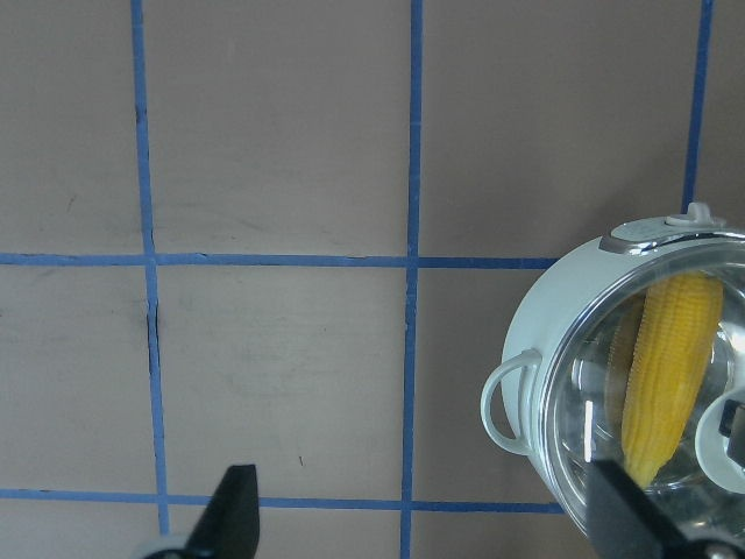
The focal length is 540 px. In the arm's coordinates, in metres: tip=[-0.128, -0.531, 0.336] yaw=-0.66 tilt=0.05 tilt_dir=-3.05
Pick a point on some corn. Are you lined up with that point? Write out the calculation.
Corn: at (681, 303)
Where the gripper would land: (403, 293)
Offset right in the image ≈ 0.201 m
Offset up in the image ≈ 0.007 m
Image right, in the arm's axes = (cos(yaw), sin(yaw)) = (cos(-0.66), sin(-0.66)) = (0.790, -0.613)
Image up, in the arm's axes = (-sin(yaw), cos(yaw)) = (0.613, 0.790)
Move = offset right × image right + offset up × image up = 0.201 × (0.790, -0.613) + 0.007 × (0.613, 0.790) = (0.163, -0.118) m
Target = tip + move = (-0.128, -0.531) + (0.163, -0.118) = (0.035, -0.649) m
Length of the move = √(0.163² + (-0.118)²) = 0.201 m
Lined up (within 0.02 m)? 0.201 ≥ 0.02, so no
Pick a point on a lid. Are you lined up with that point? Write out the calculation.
Lid: at (645, 387)
Where the gripper would land: (403, 293)
Offset right in the image ≈ 0.183 m
Offset up in the image ≈ -0.060 m
Image right, in the arm's axes = (cos(yaw), sin(yaw)) = (cos(-0.66), sin(-0.66)) = (0.790, -0.613)
Image up, in the arm's axes = (-sin(yaw), cos(yaw)) = (0.613, 0.790)
Move = offset right × image right + offset up × image up = 0.183 × (0.790, -0.613) + (-0.060) × (0.613, 0.790) = (0.108, -0.160) m
Target = tip + move = (-0.128, -0.531) + (0.108, -0.160) = (-0.020, -0.691) m
Length of the move = √(0.108² + (-0.160)²) = 0.193 m
Lined up (within 0.02 m)? 0.193 ≥ 0.02, so no
